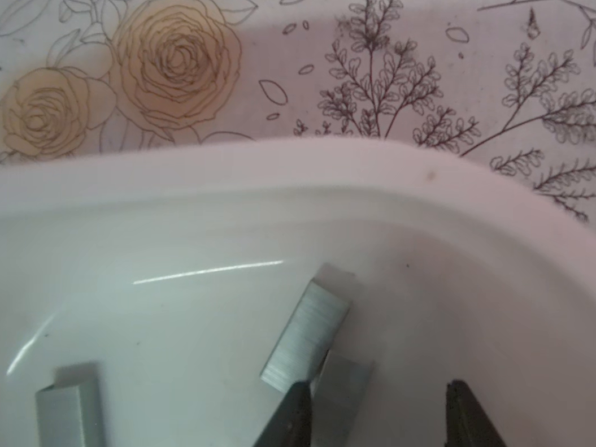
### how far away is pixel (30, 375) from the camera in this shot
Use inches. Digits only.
5.1

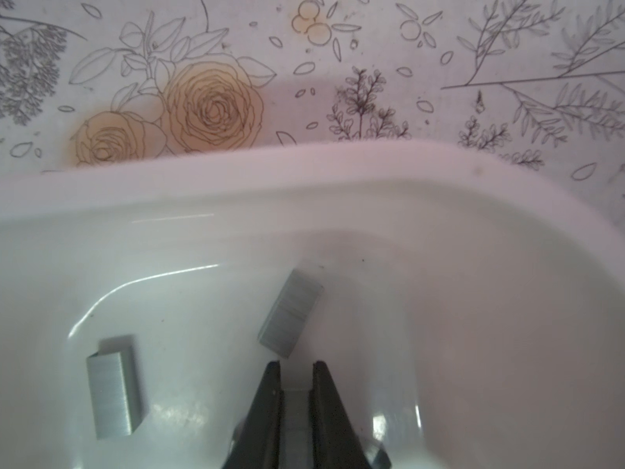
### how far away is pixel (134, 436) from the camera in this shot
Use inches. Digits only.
3.8

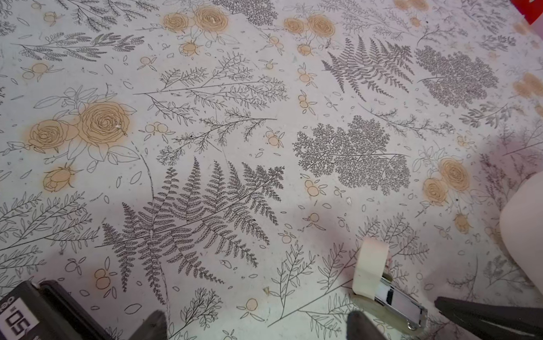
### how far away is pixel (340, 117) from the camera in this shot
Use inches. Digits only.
11.9

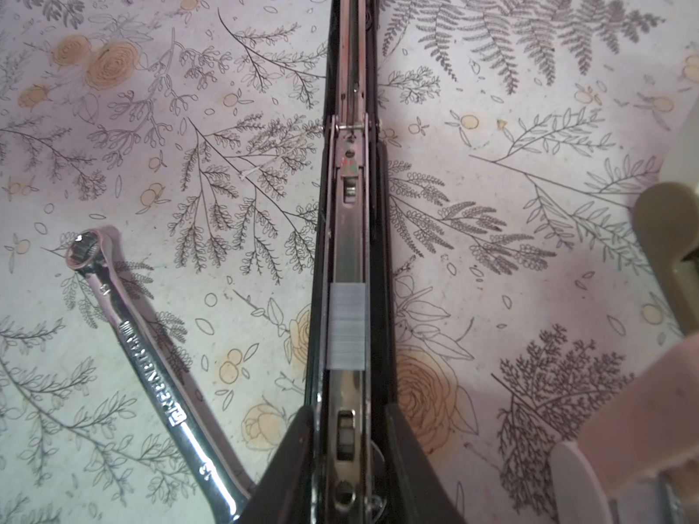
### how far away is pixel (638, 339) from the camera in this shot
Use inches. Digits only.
4.4

